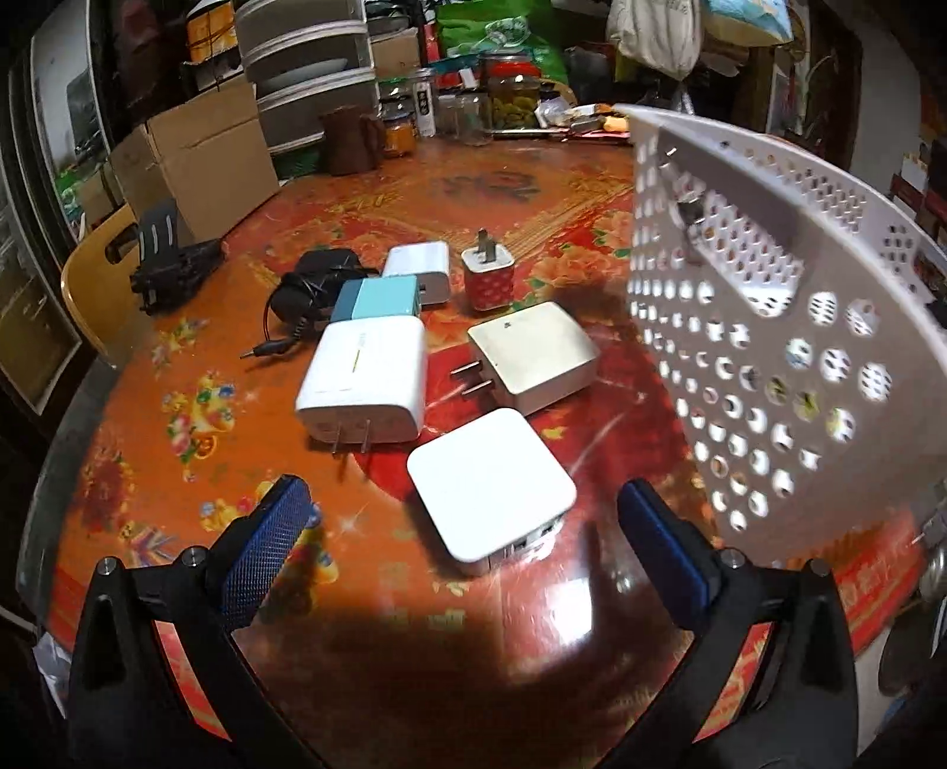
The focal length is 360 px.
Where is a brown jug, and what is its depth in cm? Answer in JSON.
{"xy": [350, 138], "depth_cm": 44.1}
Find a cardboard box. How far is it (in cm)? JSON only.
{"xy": [200, 159], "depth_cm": 30.8}
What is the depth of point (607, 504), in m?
0.137
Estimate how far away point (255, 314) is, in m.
0.253
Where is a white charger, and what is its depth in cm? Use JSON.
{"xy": [364, 378], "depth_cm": 14.9}
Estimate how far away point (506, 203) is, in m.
0.339
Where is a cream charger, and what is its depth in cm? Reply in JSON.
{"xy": [532, 354], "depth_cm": 16.0}
